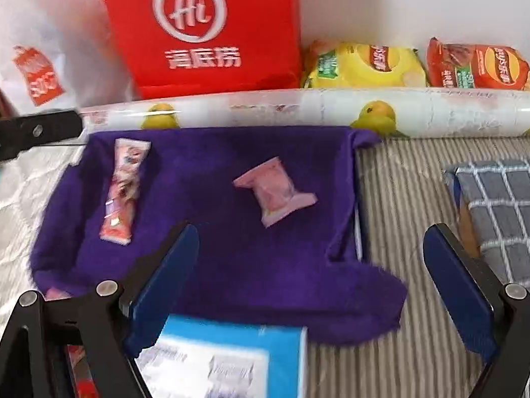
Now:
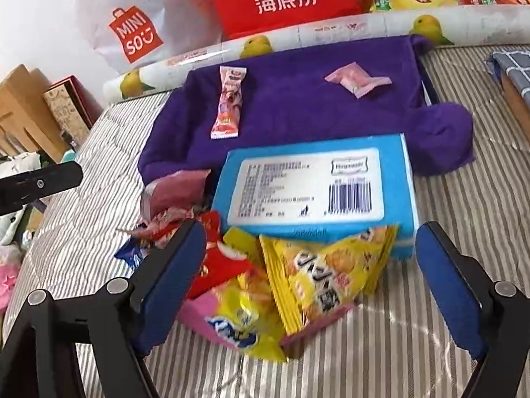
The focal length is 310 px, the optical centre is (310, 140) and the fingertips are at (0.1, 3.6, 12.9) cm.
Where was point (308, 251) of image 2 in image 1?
out of view
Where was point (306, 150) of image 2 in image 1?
[186, 331]
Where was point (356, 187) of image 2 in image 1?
out of view
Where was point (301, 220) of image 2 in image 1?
out of view
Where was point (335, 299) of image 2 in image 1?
out of view
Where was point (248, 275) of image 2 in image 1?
out of view
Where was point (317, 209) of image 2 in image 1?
out of view
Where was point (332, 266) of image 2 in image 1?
out of view
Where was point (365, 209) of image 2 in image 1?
out of view
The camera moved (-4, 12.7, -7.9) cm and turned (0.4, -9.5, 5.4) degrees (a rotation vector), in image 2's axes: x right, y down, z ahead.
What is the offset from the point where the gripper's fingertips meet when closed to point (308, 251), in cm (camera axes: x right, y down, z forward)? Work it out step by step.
Match in image 1: out of view, so can't triangulate
Depth: about 17.9 cm
Right of the camera: about -0.1 cm
Down from the camera: about 6.7 cm
Offset = (right, down, depth) - fingertips = (-0.1, 6.7, 17.9) - (0.1, 3.6, 12.9) = (-0.2, 3.1, 5.0) cm
Between the fingers? no
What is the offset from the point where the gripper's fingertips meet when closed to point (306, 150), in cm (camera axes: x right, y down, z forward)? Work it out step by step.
Match in image 1: (186, 331)
Lens distortion: too large to triangulate
Depth: about 25.2 cm
Right of the camera = (x - centre x) * depth / focal length = (306 - 310) * 25.2 / 310 = -0.3 cm
Down from the camera = (y - centre y) * depth / focal length = (150 - 140) * 25.2 / 310 = 0.8 cm
Offset = (right, down, depth) - fingertips = (-0.3, 0.8, 25.2) - (0.1, 3.6, 12.9) = (-0.4, -2.8, 12.3) cm
Between the fingers? no
